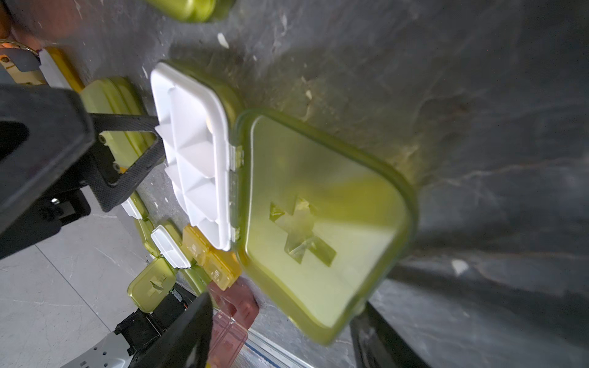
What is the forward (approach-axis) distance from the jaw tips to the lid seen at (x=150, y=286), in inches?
That'd be 7.0 inches.
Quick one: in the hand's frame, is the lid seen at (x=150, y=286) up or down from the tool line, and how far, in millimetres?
The up/down offset of the lid seen at (x=150, y=286) from the tool axis, in the gripper's frame, is 214 millimetres down.
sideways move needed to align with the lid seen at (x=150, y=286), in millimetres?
For the lid seen at (x=150, y=286): 229 millimetres to the left.
